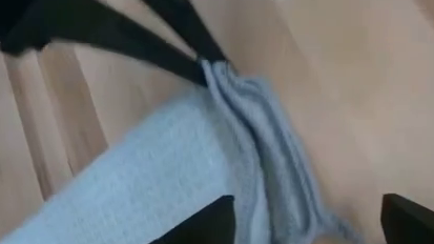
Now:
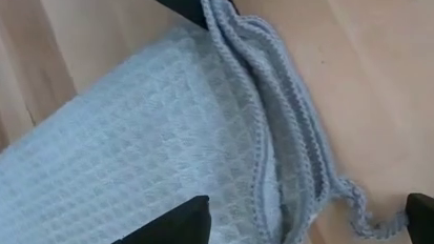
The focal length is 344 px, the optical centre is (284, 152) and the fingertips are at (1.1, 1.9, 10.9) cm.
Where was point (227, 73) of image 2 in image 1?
[228, 125]
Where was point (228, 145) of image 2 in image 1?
[233, 187]
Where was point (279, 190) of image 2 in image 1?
[269, 229]
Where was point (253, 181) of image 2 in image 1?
[243, 222]
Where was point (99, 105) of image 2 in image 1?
[126, 155]
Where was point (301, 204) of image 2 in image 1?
[288, 239]
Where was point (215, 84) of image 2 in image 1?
[220, 135]
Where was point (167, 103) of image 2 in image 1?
[180, 152]
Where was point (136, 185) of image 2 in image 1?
[156, 226]
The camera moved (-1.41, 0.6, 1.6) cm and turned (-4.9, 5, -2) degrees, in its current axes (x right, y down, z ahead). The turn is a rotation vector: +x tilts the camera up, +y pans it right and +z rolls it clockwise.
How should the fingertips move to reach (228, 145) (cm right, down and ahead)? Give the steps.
Match in image 1: (233, 187)
Lens distortion: small
With the camera's turn undone = (233, 187) rotated by (4.9, -5, 2) degrees = (201, 155)
Parallax in x = 201 − 228 = -27 px
Pixels from centre = 201 − 284 = -83 px
Depth = (focal length × move right − pixels from centre × move ahead) / parallax = (344 × (-1.41) − (-83) × 1.6) / (-27) = (-485.04 − (-132.8)) / (-27) = -352.24 / (-27) = 13.0 cm
Right of the camera = (x − centre x) × depth / focal length = (228 − 284) × 13.0 / 344 = -2.1 cm
Down from the camera = (y − centre y) × depth / focal length = (145 − 152) × 13.0 / 344 = -0.3 cm
From the fingertips = (right, down, depth) − fingertips = (-2.1, -0.3, 13.0) − (1.1, 1.9, 10.9) = (-3.2, -2.2, 2.1) cm
If I closed now, would that point be between the fingertips? no
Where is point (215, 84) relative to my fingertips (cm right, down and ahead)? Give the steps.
Match in image 1: (220, 135)
Lens distortion: small
With the camera's turn undone = (220, 135) rotated by (4.9, -5, 2) degrees = (189, 102)
Parallax in x = 189 − 215 = -26 px
Pixels from centre = 189 − 284 = -95 px
Depth = (focal length × move right − pixels from centre × move ahead) / parallax = (344 × (-1.41) − (-95) × 1.6) / (-26) = (-485.04 − (-152)) / (-26) = -333.04 / (-26) = 12.8 cm
Right of the camera = (x − centre x) × depth / focal length = (215 − 284) × 12.8 / 344 = -2.6 cm
Down from the camera = (y − centre y) × depth / focal length = (84 − 152) × 12.8 / 344 = -2.5 cm
From the fingertips = (right, down, depth) − fingertips = (-2.6, -2.5, 12.8) − (1.1, 1.9, 10.9) = (-3.7, -4.4, 1.9) cm
If I closed now, would that point be between the fingertips? no
